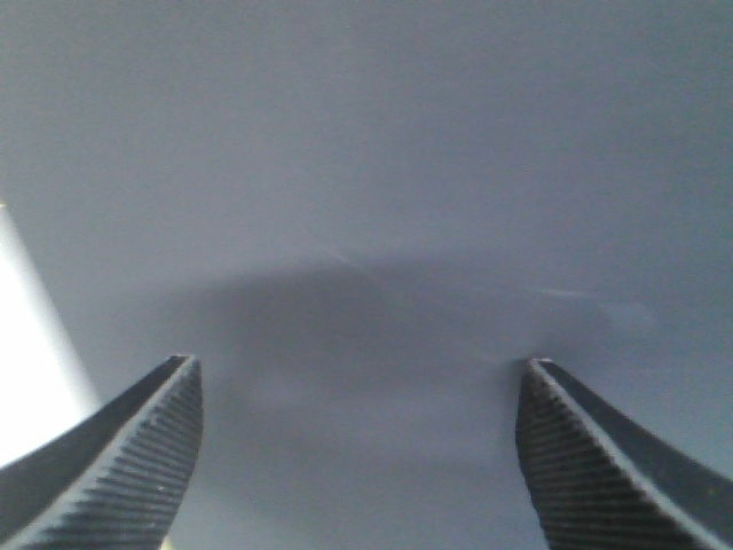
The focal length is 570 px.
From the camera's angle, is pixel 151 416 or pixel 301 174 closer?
pixel 151 416

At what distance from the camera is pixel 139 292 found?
0.144 metres

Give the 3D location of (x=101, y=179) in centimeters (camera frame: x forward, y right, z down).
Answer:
(13.5, -6.3, -1.9)

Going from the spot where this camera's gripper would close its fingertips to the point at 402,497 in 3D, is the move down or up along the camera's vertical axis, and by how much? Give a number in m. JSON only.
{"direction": "down", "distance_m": 0.036}

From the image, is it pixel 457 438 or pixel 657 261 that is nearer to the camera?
pixel 657 261

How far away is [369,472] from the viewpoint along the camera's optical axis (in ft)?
0.503

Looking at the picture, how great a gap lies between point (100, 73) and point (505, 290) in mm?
100

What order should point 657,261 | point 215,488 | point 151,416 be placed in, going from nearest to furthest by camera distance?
point 151,416 < point 657,261 < point 215,488

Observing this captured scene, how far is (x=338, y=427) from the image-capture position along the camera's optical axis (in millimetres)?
149

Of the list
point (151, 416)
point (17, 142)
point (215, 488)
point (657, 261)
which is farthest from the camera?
point (215, 488)

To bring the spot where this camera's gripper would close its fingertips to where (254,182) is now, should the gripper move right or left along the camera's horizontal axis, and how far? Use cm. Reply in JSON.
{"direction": "left", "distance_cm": 2.4}

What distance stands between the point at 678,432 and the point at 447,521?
0.210 ft

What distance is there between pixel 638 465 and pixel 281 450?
0.340 ft

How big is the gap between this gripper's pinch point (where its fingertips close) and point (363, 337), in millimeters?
17

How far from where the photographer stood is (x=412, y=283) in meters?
0.125

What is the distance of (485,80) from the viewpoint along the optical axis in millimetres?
104

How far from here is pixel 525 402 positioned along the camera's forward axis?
115mm

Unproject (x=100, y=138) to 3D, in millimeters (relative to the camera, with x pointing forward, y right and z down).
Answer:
(130, -61, -28)

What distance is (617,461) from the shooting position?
79 millimetres

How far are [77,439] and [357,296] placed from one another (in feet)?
0.212

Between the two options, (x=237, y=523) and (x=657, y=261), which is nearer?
(x=657, y=261)

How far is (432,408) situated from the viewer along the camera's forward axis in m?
0.139

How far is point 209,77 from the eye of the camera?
4.60 inches

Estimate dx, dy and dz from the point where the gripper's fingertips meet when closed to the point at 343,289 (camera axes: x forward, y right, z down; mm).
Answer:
(9, -5, -23)

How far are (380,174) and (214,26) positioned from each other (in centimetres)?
4.4

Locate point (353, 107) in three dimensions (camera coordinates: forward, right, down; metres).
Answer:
(0.112, -0.002, -0.030)
